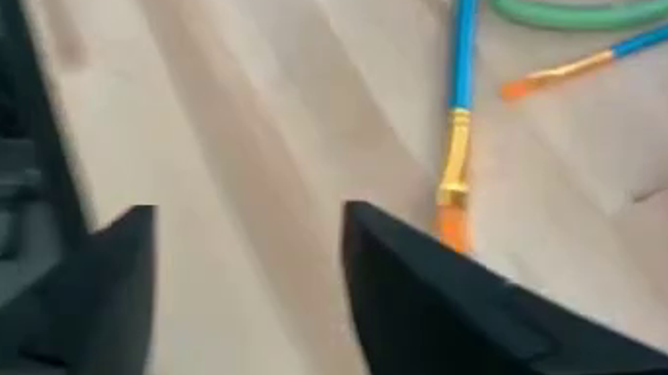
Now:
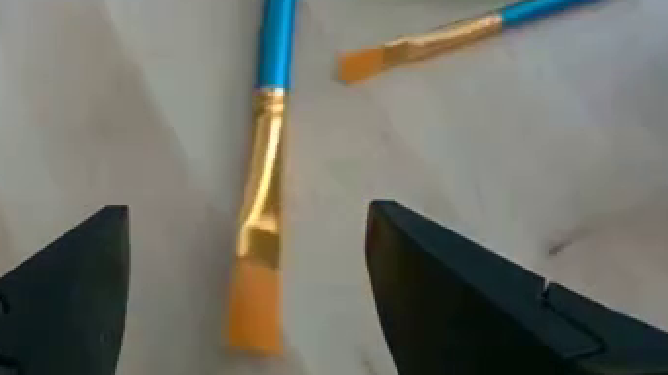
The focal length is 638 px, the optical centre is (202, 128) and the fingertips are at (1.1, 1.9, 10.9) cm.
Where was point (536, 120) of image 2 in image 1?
[637, 118]
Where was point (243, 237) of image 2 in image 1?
[446, 195]
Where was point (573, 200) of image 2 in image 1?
[657, 168]
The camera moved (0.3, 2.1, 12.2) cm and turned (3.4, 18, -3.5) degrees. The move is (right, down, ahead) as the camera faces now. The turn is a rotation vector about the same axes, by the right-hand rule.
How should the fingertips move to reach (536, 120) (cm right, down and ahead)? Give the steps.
In image 1: (637, 118)
Lens distortion: small
With the camera's turn undone = (637, 118) rotated by (-3.4, -18, 3.5) degrees = (388, 172)
Parallax in x = 388 - 536 = -148 px
Pixels from centre = 388 - 202 = 186 px
Depth = (focal length * move right - pixels from centre * move ahead) / parallax = (638 * 0.3 - 186 * 12.2) / (-148) = (191.4 - 2269.2) / (-148) = -2077.8 / (-148) = 14.0 cm
Right of the camera = (x - centre x) * depth / focal length = (536 - 202) * 14.0 / 638 = 7.3 cm
Down from the camera = (y - centre y) * depth / focal length = (120 - 128) * 14.0 / 638 = -0.2 cm
Offset = (right, down, depth) - fingertips = (7.3, -0.2, 14.0) - (1.1, 1.9, 10.9) = (6.2, -2.1, 3.1) cm
Is that point where the fingertips would close? no
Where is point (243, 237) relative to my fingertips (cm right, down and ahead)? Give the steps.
In image 1: (446, 195)
Lens distortion: small, but the point shifts too little to triangulate reliably
Depth by eye ≈ 13.2 cm
Right of the camera = (x - centre x) * depth / focal length = (243 - 202) * 13.2 / 638 = 0.8 cm
Down from the camera = (y - centre y) * depth / focal length = (237 - 128) * 13.2 / 638 = 2.3 cm
Offset = (right, down, depth) - fingertips = (0.8, 2.3, 13.2) - (1.1, 1.9, 10.9) = (-0.3, 0.4, 2.3) cm
Is that point where the fingertips would close? no
